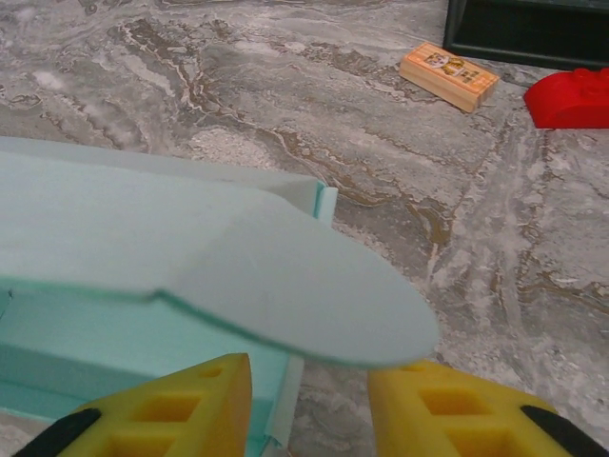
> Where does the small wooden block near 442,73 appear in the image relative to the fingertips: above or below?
Above.
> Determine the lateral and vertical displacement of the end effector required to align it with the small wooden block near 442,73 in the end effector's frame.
0.091 metres to the right, 0.061 metres up.
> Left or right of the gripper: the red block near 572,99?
Right.
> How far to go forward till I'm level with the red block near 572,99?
Roughly 0.165 metres.
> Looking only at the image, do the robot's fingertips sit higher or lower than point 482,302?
Lower.
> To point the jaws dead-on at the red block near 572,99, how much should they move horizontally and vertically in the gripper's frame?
0.161 metres to the right, 0.048 metres up.
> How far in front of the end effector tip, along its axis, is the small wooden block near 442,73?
Roughly 0.196 metres.
